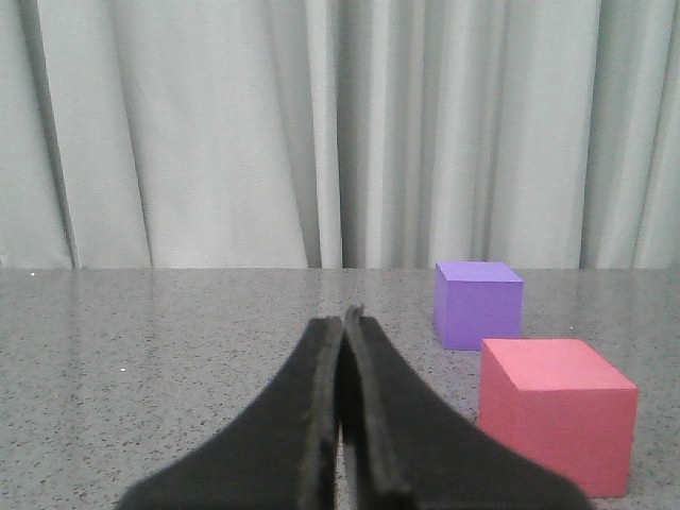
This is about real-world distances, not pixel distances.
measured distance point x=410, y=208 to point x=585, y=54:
0.275m
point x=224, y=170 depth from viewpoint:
0.648m
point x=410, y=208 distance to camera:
0.699m
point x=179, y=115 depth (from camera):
0.642m
